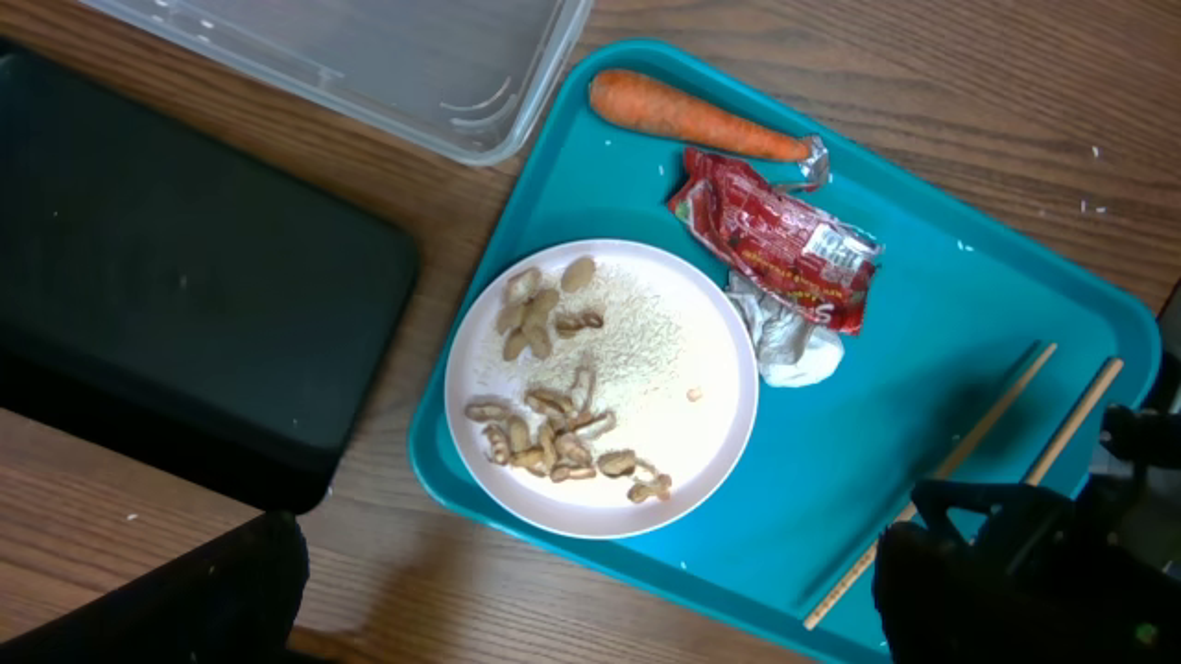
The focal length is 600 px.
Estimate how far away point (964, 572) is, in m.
0.07
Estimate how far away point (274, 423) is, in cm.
37.2
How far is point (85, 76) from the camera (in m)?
0.33
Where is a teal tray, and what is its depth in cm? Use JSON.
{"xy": [978, 296], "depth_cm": 37.5}
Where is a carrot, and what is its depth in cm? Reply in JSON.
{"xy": [641, 104], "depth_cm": 31.8}
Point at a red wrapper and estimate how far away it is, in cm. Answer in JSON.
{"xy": [805, 257], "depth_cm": 34.8}
